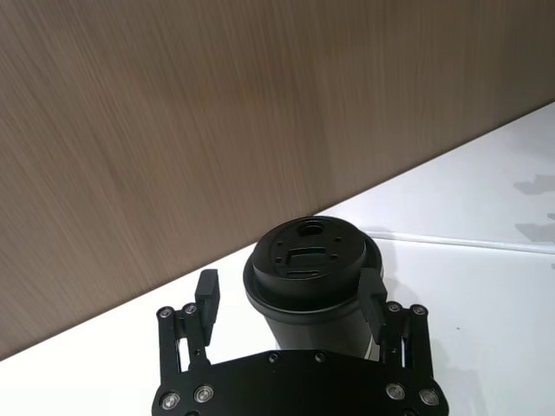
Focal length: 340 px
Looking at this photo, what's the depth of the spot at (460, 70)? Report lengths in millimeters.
468 mm

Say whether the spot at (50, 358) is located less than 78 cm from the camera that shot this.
yes

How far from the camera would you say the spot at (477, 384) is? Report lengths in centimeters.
22.4 cm

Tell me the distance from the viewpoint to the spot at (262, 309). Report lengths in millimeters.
195 mm

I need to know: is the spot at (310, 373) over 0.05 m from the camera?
yes

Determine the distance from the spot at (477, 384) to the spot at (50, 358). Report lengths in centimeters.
37.2 cm

